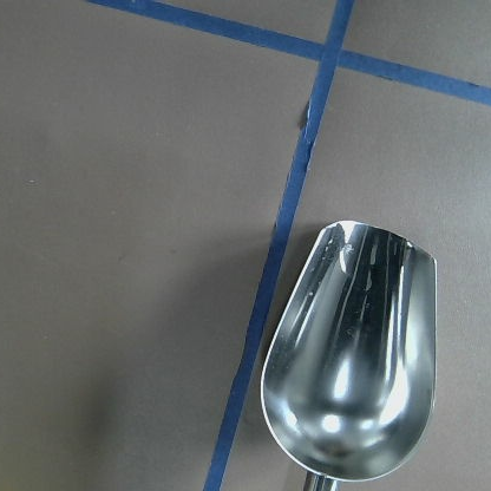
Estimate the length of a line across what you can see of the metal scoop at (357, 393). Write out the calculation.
Physical size ≈ 9.7 cm
Edges: (261, 393), (434, 393)
Size in the image = 434 − 261 = 173 px
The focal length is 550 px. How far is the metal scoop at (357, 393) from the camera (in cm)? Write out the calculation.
Depth = focal length × physical size / size in the image = 550 × 9.7 / 173 = 30.8 cm
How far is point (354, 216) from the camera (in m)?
0.33
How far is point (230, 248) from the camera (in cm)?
33.7
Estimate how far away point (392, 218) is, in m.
0.33
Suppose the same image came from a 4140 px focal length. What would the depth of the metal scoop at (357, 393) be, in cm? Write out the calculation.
Depth = focal length × physical size / size in the image = 4140 × 9.7 / 173 = 232.1 cm
